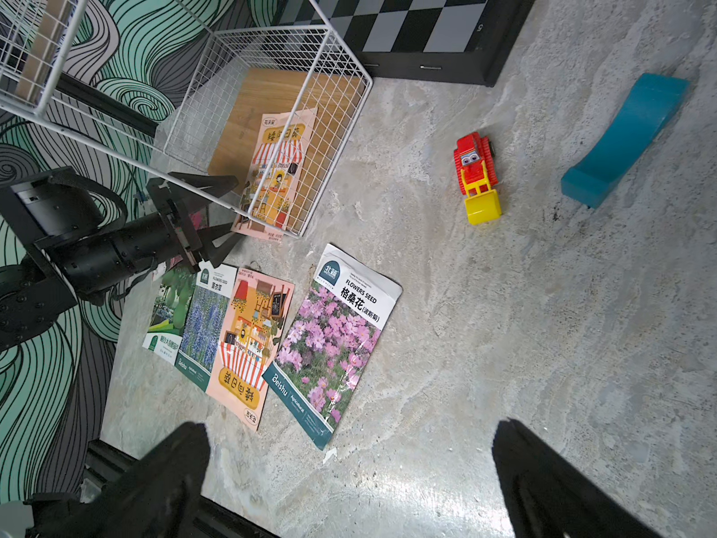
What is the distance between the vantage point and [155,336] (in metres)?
0.54

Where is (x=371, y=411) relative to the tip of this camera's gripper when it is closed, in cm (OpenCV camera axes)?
(1.7, 7.5, 19.0)

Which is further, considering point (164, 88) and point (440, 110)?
point (164, 88)

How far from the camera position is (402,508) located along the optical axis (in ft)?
0.84

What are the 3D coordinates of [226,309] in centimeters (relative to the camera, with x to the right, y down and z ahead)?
(-19.3, 5.5, 42.8)

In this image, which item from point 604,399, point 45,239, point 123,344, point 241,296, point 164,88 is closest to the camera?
point 604,399

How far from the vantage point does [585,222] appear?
225 millimetres

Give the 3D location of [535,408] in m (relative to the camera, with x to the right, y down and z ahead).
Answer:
(0.123, 0.091, 0.219)

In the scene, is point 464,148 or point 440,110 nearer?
point 464,148

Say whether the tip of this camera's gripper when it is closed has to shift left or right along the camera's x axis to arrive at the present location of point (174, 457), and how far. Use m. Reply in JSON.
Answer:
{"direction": "left", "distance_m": 0.045}

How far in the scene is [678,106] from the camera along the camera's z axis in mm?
204

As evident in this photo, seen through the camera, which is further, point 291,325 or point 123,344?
point 123,344

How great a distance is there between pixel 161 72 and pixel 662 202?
86.0cm

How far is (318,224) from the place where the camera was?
1.192 ft

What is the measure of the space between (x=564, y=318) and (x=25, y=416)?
0.93m

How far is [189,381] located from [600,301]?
50.9cm

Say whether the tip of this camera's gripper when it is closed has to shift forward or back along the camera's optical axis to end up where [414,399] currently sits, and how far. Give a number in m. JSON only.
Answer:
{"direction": "forward", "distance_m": 0.171}

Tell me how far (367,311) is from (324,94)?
10.40 inches

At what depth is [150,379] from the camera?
52.3 centimetres

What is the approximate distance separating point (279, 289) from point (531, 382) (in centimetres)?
27.2

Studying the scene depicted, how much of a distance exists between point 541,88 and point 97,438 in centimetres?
98.2

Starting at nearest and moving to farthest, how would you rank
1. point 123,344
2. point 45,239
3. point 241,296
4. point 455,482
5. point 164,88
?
1. point 455,482
2. point 45,239
3. point 241,296
4. point 123,344
5. point 164,88

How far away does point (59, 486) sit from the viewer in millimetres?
609

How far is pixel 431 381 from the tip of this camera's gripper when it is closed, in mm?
183

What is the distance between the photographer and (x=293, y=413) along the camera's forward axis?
12.93 inches

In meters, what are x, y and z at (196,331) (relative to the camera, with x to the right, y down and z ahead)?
(-0.260, 0.094, 0.468)

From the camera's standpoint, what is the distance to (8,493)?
555 millimetres
